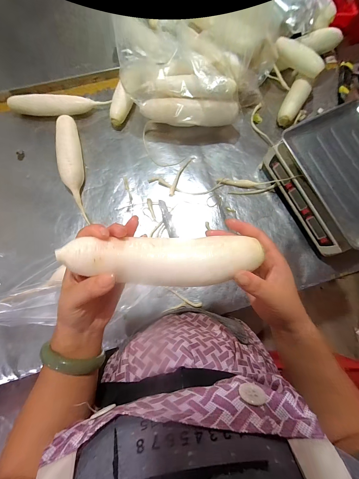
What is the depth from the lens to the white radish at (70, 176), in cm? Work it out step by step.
Opposite edges: (70, 116), (85, 221)
True span across the line of sight ≈ 29.5 cm
Span in the image = √((85 − 70)² + (221 − 116)²) = 106 px
Focal length ≈ 220 px
Depth = focal length × true span / span in the image = 220 × 29.5 / 106 = 61.2 cm
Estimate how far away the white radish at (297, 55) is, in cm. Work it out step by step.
Opposite edges: (275, 44), (324, 68)
True span across the line of sight ≈ 15.6 cm
Span in the image = √((324 − 275)² + (68 − 44)²) = 55 px
Depth = focal length × true span / span in the image = 220 × 15.6 / 55 = 62.4 cm
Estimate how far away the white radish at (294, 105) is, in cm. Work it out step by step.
Opposite edges: (307, 78), (279, 127)
True span across the line of sight ≈ 17.1 cm
Span in the image = √((307 − 279)² + (127 − 78)²) = 56 px
Depth = focal length × true span / span in the image = 220 × 17.1 / 56 = 67.2 cm
